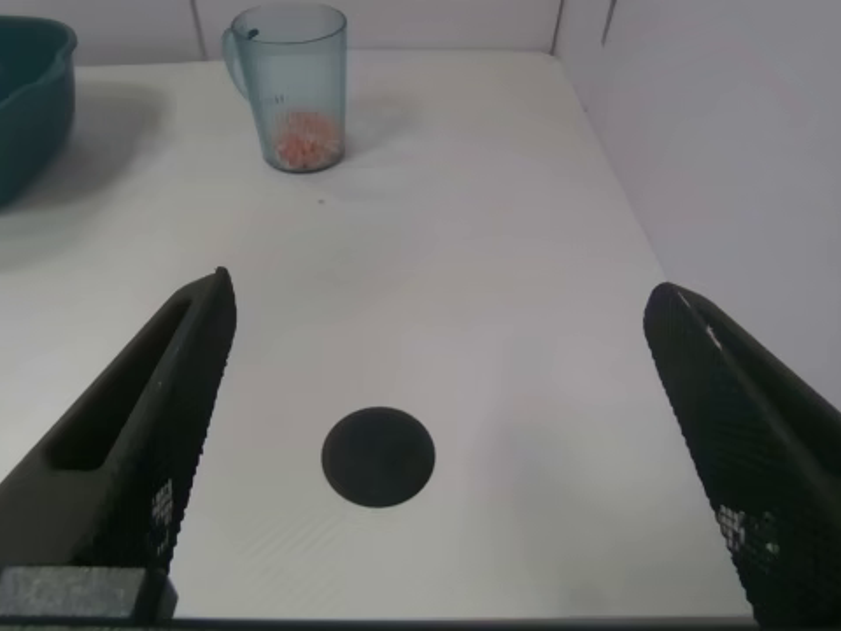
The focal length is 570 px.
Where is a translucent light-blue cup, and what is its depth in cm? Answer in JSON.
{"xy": [293, 121], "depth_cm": 43.3}
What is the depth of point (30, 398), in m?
0.316
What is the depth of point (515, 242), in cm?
41.4
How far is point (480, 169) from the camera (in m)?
0.482
